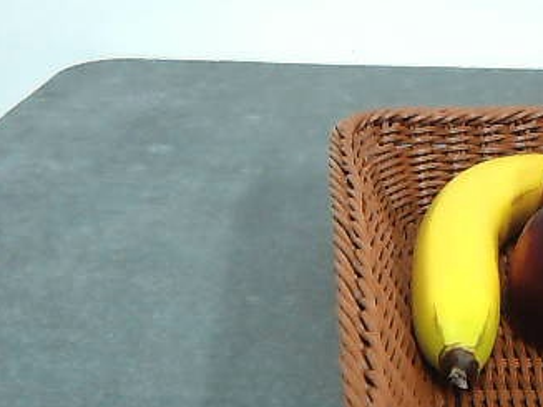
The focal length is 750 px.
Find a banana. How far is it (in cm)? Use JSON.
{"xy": [489, 201], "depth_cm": 35.1}
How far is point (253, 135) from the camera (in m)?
0.548
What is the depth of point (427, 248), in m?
0.319
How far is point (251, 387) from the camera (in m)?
0.314
